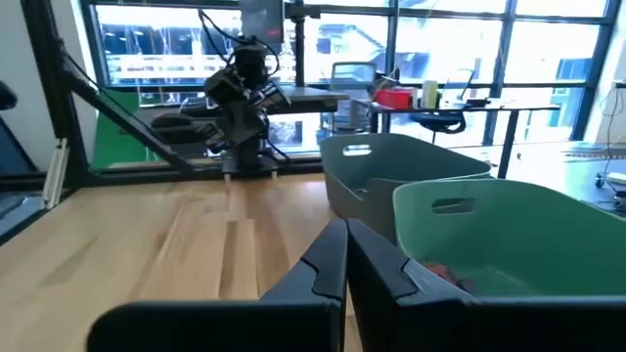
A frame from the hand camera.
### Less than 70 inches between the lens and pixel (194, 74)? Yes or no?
no

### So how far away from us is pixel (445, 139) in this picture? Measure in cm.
Roughly 371.9 centimeters.

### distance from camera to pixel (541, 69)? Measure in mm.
It's 4310 millimeters away.

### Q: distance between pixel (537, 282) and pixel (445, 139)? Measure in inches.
Just about 142.9 inches.

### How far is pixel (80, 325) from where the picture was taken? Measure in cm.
32.0 centimeters, roughly.

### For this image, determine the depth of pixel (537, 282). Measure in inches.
That's 13.9 inches.

